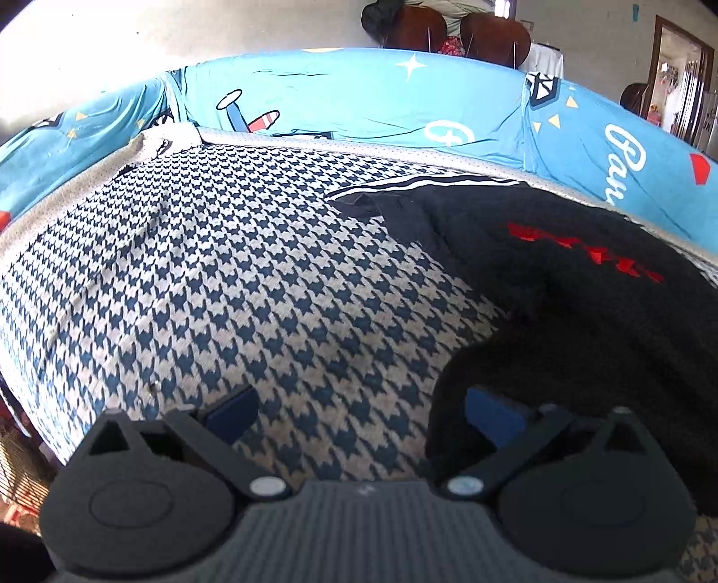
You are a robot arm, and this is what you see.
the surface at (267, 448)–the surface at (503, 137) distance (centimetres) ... 49.3
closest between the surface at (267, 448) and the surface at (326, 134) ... surface at (267, 448)
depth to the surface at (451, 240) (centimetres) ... 30.2
